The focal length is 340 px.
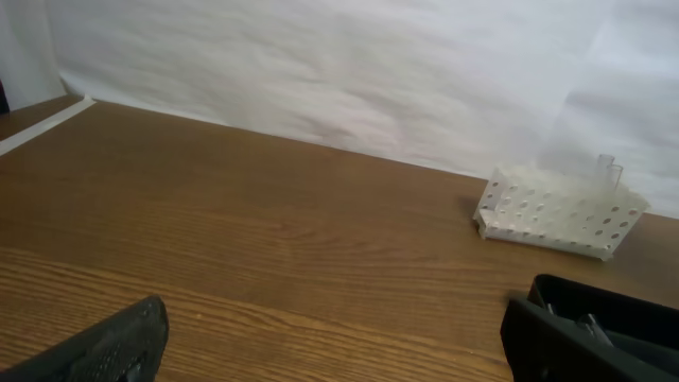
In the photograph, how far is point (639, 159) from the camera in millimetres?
578

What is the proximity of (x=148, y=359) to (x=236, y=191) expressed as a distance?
1.260ft

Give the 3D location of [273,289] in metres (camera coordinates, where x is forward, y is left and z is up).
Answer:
(0.328, 0.056, -0.093)

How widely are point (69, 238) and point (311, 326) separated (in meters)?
0.258

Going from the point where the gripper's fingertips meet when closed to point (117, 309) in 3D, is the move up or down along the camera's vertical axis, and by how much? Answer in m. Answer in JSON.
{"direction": "down", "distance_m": 0.062}

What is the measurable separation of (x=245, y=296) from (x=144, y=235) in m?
0.138

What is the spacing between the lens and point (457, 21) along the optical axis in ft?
1.696

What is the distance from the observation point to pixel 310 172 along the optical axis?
543 millimetres

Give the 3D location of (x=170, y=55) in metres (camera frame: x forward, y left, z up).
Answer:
(0.600, 0.284, 0.239)

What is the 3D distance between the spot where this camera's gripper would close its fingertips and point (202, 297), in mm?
246

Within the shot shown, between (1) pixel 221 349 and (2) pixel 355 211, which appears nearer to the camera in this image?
(1) pixel 221 349

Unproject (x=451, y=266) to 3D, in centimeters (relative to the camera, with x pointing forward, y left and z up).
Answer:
(39.9, -13.9, -8.7)

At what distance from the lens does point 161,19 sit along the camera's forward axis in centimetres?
57.3

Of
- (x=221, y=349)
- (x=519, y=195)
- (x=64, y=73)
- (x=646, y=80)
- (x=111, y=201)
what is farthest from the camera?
(x=64, y=73)

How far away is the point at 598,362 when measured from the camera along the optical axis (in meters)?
0.063

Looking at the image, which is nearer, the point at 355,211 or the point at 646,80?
the point at 355,211

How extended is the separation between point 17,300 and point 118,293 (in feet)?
0.233

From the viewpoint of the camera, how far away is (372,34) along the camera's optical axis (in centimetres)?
53.9

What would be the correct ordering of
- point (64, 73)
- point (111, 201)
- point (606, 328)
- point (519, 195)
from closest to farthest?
point (606, 328)
point (111, 201)
point (519, 195)
point (64, 73)

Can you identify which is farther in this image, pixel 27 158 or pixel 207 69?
pixel 207 69

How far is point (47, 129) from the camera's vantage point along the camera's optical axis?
0.526 metres

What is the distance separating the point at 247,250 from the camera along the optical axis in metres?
0.367

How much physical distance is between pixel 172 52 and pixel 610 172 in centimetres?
78.1

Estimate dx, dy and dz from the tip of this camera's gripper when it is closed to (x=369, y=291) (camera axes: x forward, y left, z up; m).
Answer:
(0.249, -0.038, -0.064)

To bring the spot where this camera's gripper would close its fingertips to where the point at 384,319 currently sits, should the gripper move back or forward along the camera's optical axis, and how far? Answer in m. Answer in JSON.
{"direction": "forward", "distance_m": 0.221}

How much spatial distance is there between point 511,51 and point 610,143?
0.238 meters

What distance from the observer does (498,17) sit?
1.670 feet
